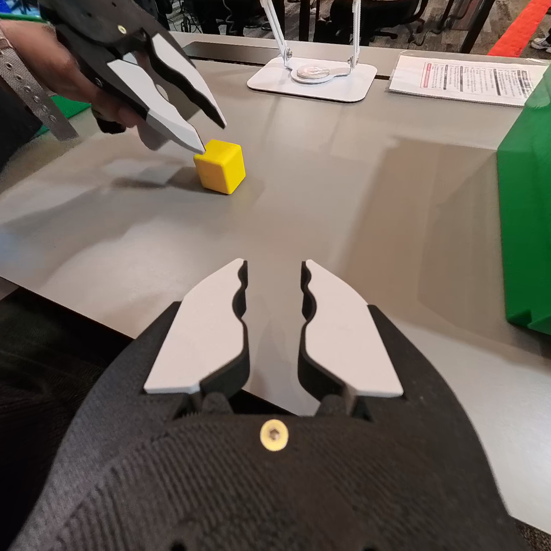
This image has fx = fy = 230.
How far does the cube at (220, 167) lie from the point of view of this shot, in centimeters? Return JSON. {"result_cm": 25.2}
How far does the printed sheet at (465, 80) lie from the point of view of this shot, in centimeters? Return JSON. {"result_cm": 42.1}
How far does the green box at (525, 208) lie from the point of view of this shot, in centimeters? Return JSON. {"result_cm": 20.7}
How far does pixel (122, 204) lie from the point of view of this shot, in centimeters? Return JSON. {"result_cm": 28.3}
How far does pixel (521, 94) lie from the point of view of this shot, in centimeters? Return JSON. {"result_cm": 38.5}
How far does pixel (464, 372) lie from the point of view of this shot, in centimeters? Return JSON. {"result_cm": 17.0}
